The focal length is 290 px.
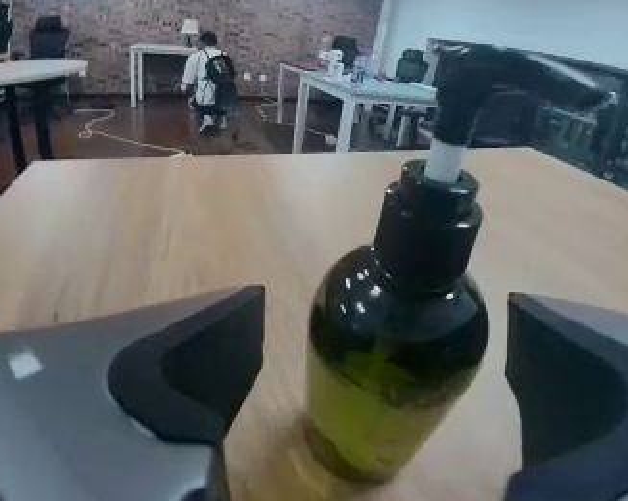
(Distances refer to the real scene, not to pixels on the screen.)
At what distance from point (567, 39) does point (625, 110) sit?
30.46 inches

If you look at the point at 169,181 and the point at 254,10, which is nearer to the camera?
the point at 169,181

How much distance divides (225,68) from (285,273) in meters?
2.394

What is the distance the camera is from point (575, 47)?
1267mm

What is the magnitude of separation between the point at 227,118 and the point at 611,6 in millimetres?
3568

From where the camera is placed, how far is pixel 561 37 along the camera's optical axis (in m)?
1.327

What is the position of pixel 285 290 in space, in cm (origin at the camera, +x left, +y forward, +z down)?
(2.5, 26.7, 3.5)

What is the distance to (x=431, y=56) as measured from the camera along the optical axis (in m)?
2.623

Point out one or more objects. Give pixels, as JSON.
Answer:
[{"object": "dark green pump bottle", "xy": [396, 348]}]

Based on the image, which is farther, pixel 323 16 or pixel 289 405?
pixel 323 16

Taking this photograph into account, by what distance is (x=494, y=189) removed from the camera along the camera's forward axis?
0.433 m

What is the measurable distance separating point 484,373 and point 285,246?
0.216m

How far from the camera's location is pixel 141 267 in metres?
0.274

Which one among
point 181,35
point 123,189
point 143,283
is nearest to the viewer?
point 143,283

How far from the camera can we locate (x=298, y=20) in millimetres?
2993

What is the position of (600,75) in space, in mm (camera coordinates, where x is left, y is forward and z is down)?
(-2136, 1209, -1185)

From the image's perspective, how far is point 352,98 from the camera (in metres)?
1.298

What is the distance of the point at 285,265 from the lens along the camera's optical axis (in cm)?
29.0
